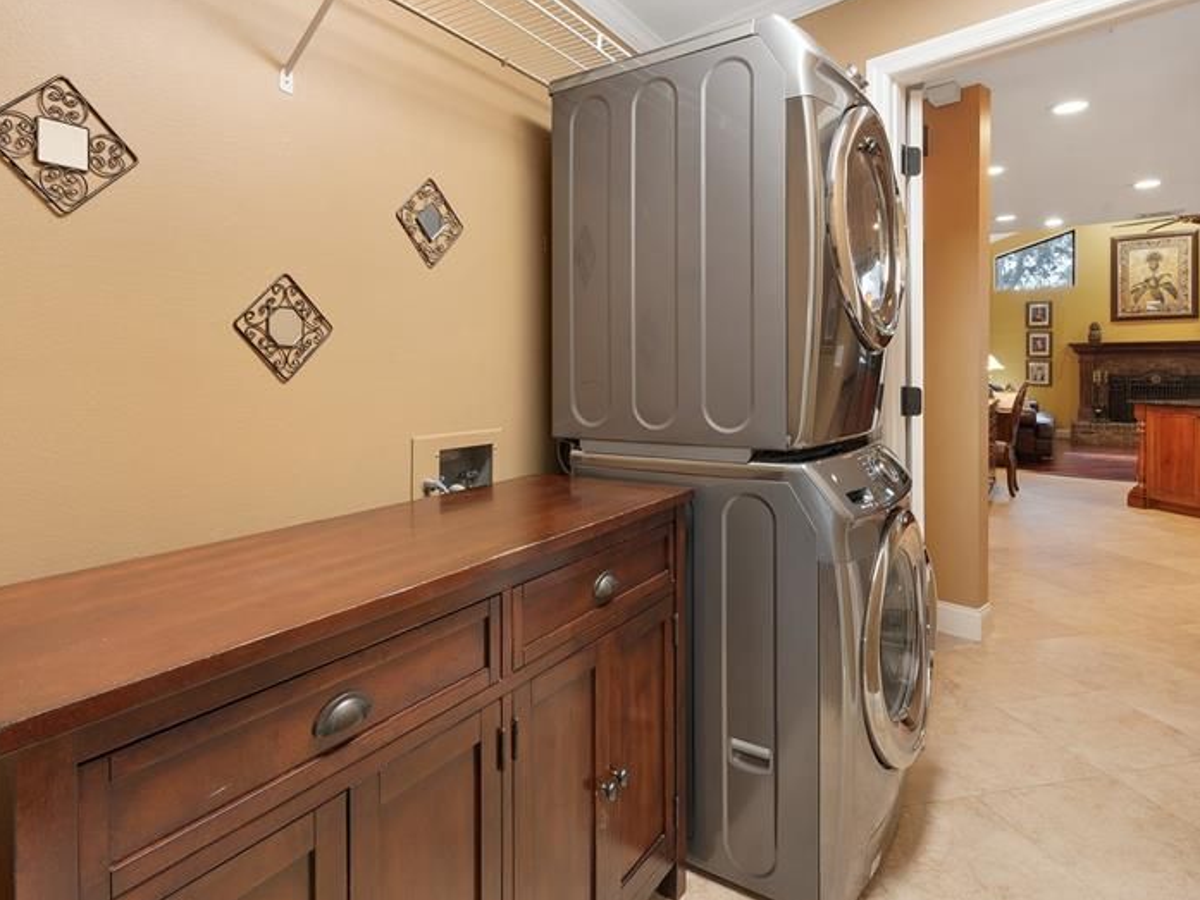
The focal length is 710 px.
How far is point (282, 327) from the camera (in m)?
1.405
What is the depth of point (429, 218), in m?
1.730
